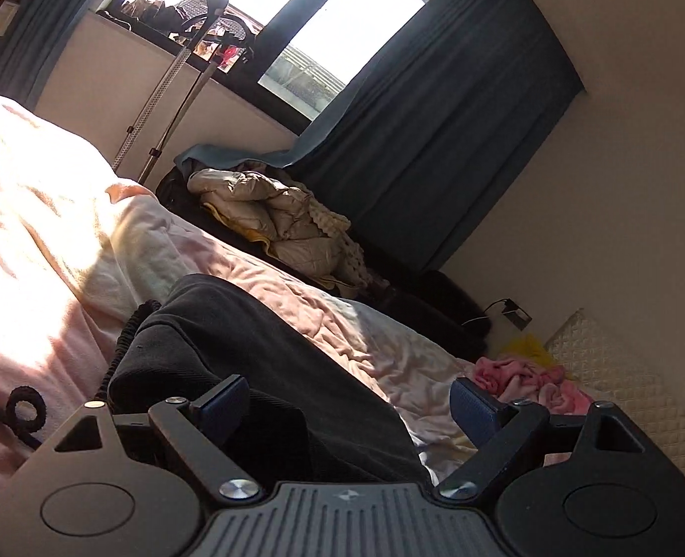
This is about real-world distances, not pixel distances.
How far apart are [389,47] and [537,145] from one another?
1.19 metres

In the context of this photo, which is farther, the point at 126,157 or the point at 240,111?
the point at 240,111

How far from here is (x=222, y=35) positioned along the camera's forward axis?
3.460 ft

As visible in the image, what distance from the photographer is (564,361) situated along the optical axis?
132.9 cm

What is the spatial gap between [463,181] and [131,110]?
5.860ft

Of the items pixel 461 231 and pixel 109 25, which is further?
pixel 461 231

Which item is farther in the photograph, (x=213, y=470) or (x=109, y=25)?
(x=109, y=25)

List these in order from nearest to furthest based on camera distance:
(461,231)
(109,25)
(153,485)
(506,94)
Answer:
(153,485), (109,25), (506,94), (461,231)

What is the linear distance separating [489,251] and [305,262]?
1.24 meters

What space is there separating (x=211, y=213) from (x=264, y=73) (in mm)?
909

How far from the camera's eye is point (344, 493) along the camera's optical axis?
0.194 feet

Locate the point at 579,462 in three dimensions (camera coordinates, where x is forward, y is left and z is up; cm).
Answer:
(5.9, -4.9, -3.8)

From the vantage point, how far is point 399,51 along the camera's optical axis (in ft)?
4.99

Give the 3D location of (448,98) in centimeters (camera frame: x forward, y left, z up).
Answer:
(173.5, -55.1, 94.7)

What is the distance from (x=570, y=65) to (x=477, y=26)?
83.8 centimetres

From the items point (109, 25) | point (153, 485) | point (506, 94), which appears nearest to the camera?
point (153, 485)

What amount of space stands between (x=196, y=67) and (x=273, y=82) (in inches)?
16.53

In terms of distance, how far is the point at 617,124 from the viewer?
162.5cm

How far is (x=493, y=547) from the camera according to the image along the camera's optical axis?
4.3 centimetres

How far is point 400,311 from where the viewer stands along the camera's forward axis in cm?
140.8

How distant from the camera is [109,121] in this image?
1298 mm

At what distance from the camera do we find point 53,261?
10.97 inches

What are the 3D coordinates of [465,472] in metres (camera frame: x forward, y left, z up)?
(0.066, -0.025, -0.039)
